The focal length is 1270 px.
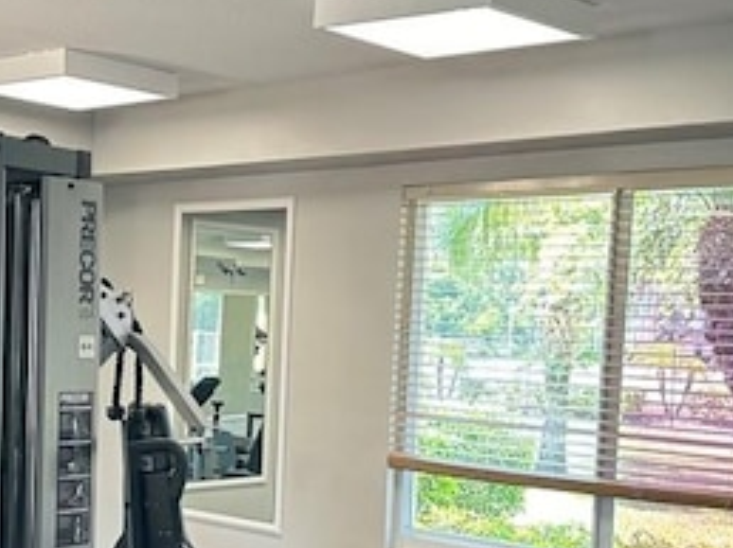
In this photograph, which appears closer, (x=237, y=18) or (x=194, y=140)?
(x=237, y=18)

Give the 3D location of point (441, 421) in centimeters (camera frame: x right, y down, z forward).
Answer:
(29, 57, 500)

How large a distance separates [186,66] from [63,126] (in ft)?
3.87

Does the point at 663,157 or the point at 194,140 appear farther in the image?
the point at 194,140

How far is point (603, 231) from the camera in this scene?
466cm

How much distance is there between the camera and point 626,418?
4549 mm

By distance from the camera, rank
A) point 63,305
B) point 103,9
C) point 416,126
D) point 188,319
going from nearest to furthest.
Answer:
point 63,305
point 103,9
point 416,126
point 188,319

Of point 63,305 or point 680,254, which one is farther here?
point 680,254

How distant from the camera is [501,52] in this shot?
4.49m

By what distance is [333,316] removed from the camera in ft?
17.3

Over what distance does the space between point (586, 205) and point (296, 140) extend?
3.71 feet

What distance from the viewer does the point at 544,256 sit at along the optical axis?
479cm

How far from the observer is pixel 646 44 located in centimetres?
426

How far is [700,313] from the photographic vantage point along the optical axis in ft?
14.6

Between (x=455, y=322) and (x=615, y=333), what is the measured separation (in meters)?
0.65

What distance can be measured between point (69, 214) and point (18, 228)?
0.45 ft

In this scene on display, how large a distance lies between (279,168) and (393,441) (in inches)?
48.6

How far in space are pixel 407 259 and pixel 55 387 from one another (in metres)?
2.20

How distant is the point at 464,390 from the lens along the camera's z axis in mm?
4949

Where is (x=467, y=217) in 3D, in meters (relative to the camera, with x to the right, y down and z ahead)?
(0.37, -0.21, 5.00)

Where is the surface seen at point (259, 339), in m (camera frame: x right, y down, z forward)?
(-0.47, 0.29, 5.66)

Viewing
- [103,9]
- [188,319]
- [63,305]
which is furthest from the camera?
[188,319]

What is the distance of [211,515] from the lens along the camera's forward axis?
5.66 metres
